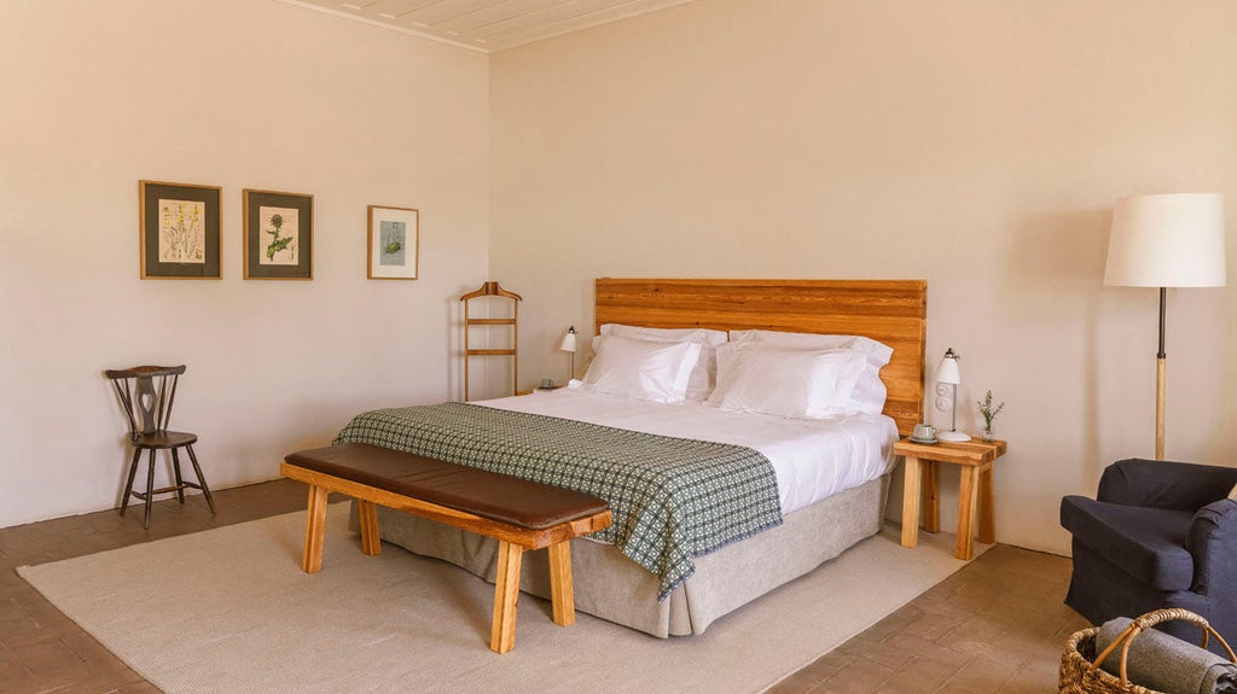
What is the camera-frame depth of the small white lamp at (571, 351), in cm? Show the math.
Edge pixels: (571, 325), (571, 379)
Physical size parallel to the image plane: about 35.1 cm
Size in the image = 379 - 325 = 54 px
Focal length: about 890 px
Distance = focal length * physical size / size in the image = 890 * 35.1 / 54 = 578.5 cm
